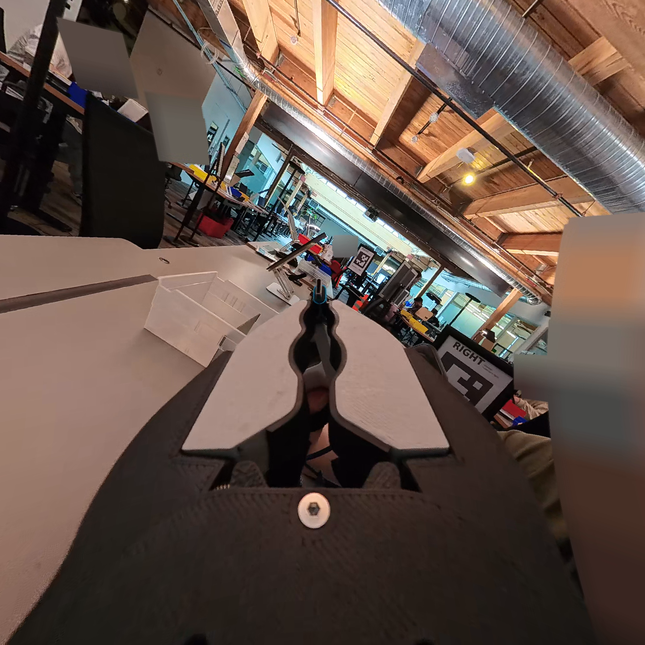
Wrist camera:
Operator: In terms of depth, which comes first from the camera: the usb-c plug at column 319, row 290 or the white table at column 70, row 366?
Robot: the usb-c plug
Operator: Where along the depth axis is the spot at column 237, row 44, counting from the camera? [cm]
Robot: about 432.7 cm
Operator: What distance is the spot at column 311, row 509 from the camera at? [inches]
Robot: about 2.1 in
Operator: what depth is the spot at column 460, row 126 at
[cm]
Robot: about 383.1 cm
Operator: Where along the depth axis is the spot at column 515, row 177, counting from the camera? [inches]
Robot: about 159.0 in
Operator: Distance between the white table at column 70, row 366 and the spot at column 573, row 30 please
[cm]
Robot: about 379.0 cm
